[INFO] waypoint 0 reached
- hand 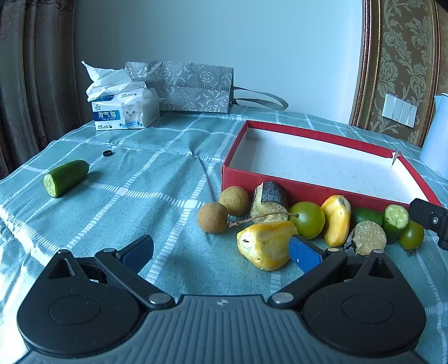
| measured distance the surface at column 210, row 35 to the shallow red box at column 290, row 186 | 713 millimeters. |
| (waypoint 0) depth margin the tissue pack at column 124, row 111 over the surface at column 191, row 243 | 200 millimeters. |
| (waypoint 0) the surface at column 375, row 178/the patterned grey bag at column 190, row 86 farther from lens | The patterned grey bag at column 190, row 86. |
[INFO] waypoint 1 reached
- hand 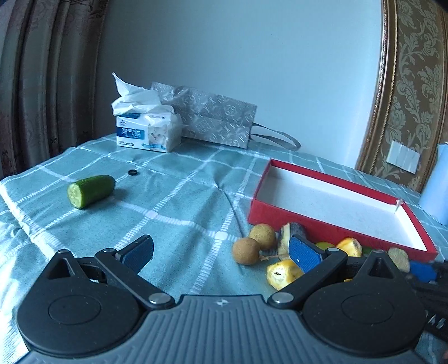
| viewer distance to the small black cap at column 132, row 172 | 316 millimeters. |
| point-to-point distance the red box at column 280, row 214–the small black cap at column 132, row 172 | 233 millimeters. |
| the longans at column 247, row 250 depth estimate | 183 millimeters. |
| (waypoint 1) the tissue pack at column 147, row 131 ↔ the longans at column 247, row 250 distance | 331 millimeters. |
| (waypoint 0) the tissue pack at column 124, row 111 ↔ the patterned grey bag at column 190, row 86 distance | 181 millimeters. |
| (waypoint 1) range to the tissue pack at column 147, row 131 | 404 millimeters. |
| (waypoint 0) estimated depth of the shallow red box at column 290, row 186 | 196 millimeters. |
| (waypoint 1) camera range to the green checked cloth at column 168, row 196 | 283 millimeters. |
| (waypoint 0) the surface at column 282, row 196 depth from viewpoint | 184 millimeters. |
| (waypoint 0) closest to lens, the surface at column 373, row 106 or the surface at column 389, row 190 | The surface at column 389, row 190. |
